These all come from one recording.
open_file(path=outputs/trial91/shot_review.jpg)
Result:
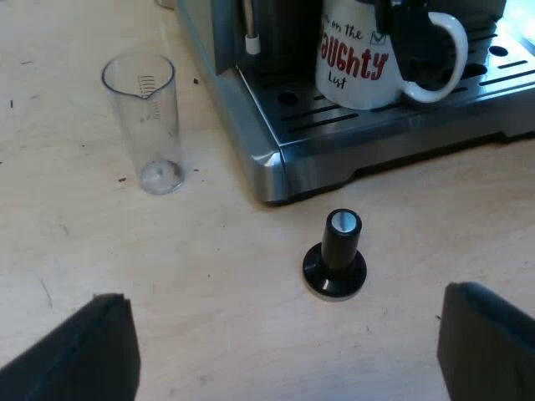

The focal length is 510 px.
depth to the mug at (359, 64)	40.0 centimetres
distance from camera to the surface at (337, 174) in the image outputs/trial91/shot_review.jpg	43.0 centimetres
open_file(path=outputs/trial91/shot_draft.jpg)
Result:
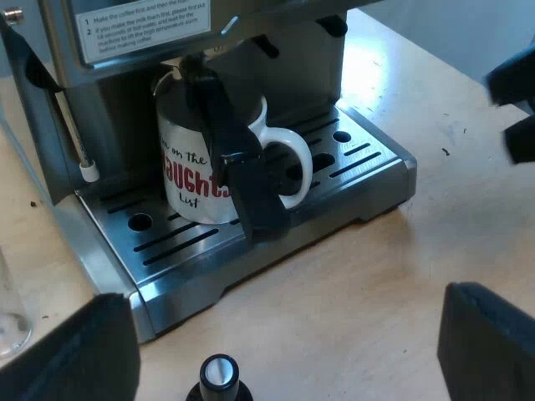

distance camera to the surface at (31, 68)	32.3 centimetres
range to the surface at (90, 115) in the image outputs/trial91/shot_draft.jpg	37.7 centimetres
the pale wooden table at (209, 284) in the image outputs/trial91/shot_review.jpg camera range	39.2 centimetres
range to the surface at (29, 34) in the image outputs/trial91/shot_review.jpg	59.5 centimetres
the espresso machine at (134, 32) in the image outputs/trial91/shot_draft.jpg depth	24.3 centimetres
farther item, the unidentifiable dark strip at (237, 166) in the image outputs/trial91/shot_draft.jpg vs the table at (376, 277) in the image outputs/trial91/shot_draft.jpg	the table
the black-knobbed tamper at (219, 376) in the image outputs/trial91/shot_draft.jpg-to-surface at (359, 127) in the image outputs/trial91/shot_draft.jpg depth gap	21.1 centimetres
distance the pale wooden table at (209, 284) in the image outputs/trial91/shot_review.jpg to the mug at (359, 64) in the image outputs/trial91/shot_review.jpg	20.8 centimetres
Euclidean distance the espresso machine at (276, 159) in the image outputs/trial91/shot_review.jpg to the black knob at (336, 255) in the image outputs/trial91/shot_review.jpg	9.5 centimetres
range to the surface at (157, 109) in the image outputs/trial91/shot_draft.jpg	36.6 centimetres
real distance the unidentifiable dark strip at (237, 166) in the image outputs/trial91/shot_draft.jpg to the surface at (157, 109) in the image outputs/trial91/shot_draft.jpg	13.0 centimetres
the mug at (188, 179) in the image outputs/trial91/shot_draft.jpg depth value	38.0 centimetres
